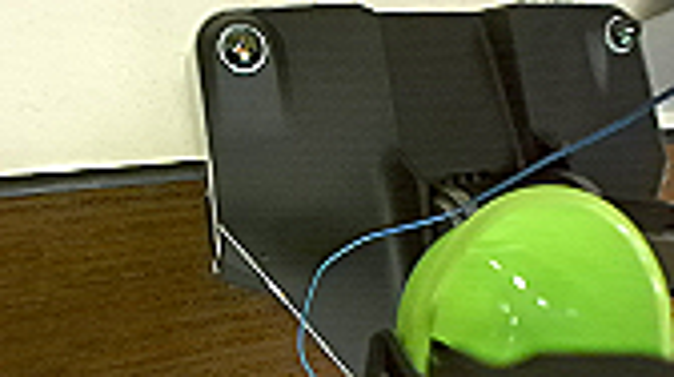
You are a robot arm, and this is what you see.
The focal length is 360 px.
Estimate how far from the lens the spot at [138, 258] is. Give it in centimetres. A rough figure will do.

About 65 cm.

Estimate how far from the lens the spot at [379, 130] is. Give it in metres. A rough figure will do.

The depth is 0.44 m.

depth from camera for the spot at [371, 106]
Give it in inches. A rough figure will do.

The depth is 17 in.

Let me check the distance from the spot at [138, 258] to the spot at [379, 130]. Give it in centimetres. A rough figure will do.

Just about 50 cm.

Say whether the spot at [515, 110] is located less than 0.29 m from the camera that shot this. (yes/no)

no

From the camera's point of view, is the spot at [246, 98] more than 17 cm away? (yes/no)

yes

